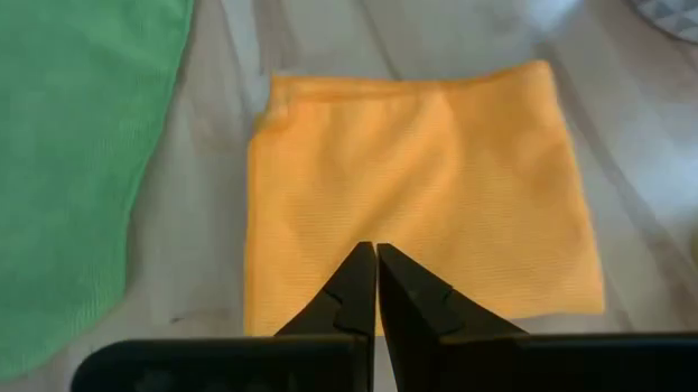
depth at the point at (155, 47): 25.5 cm
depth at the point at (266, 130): 22.6 cm
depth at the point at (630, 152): 25.0 cm
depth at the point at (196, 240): 22.1 cm
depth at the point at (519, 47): 27.3 cm
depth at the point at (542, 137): 21.6 cm
